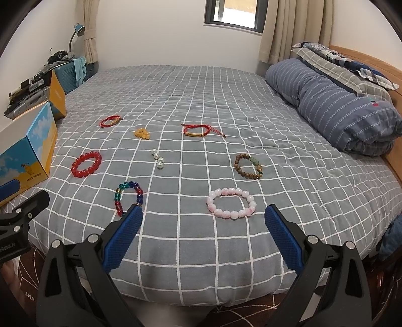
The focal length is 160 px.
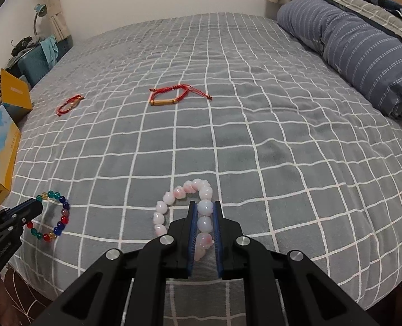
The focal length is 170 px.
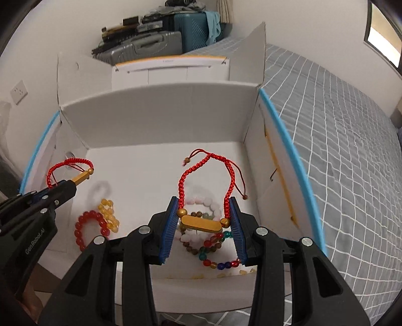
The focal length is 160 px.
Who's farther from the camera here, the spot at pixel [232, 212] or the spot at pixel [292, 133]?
the spot at pixel [292, 133]

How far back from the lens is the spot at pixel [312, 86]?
536 millimeters

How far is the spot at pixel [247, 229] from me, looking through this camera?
77 millimeters

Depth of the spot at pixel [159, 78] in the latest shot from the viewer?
370 millimeters

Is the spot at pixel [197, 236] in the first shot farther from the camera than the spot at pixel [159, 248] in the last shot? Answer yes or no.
yes

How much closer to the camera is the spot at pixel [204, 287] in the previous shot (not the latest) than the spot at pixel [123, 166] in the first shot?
152 millimeters

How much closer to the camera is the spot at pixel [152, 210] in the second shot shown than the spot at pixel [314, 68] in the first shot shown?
392 millimeters

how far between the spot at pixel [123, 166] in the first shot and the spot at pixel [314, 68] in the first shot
949 millimeters

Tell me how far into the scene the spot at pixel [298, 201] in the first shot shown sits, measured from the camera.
240 millimeters

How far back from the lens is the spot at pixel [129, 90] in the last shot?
181 millimeters

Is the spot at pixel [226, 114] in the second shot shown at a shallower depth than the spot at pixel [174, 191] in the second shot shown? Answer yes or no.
no

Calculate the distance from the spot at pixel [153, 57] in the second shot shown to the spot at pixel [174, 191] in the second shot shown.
482 millimeters

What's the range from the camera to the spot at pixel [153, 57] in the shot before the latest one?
461 millimeters

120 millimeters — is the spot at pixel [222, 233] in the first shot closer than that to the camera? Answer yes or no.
no

